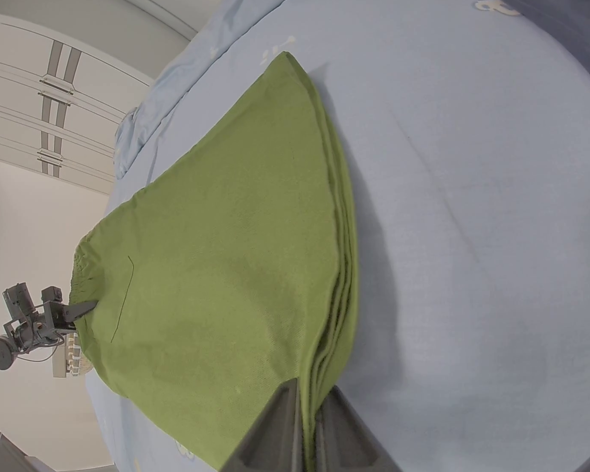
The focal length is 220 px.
the spot at pixel (x=417, y=402) vs the spot at pixel (x=250, y=263) closest = spot at pixel (x=417, y=402)
point-to-point distance the spot at pixel (x=217, y=227)–the spot at pixel (x=250, y=263) (centimetres) = 5
the spot at pixel (x=441, y=380) depth (centimetres) = 6
the spot at pixel (x=373, y=200) range from camera (centimetres) = 10
depth order the spot at pixel (x=355, y=124) vs the spot at pixel (x=166, y=130) - farther = spot at pixel (x=166, y=130)
the spot at pixel (x=217, y=227) z distance from camera (centimetres) = 15
Distance (the spot at pixel (x=166, y=130), the spot at pixel (x=441, y=380)) (centimetres) = 59
